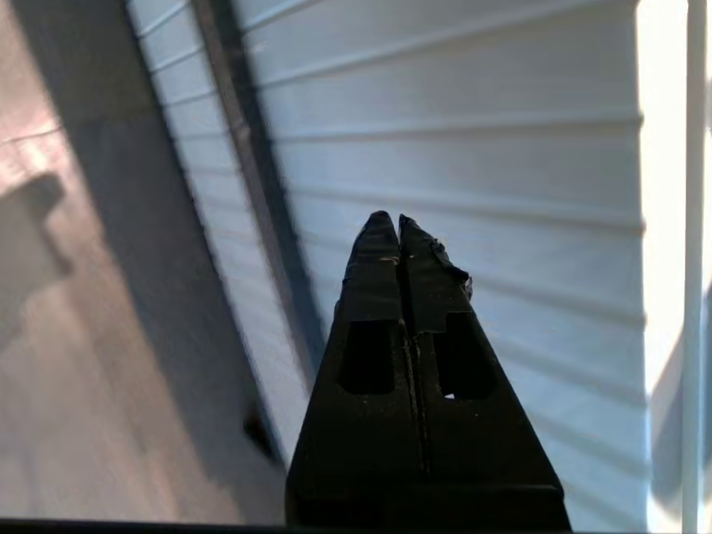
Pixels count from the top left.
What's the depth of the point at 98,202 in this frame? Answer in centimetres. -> 41.8 cm
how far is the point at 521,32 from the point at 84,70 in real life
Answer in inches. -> 15.5 in
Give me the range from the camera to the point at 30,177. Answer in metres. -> 0.387 m
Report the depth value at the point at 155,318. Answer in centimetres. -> 46.0 cm
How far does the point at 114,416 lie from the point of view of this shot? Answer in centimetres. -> 45.4 cm
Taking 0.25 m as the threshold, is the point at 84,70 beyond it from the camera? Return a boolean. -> True
